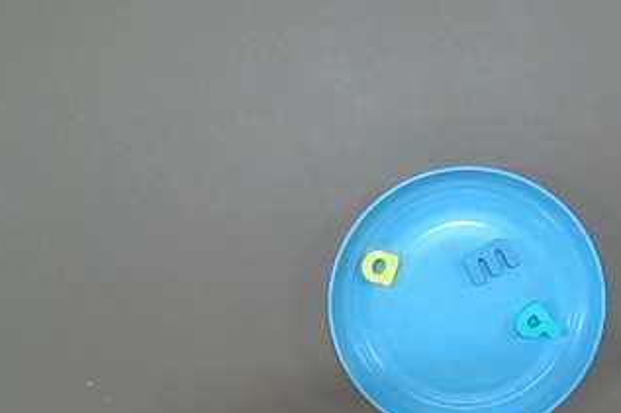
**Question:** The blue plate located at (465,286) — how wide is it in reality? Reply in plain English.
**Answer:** The width across the blue plate located at (465,286) works out to 19.7 cm.

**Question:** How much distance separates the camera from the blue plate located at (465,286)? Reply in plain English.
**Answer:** The depth of the blue plate located at (465,286) is 55.7 cm.

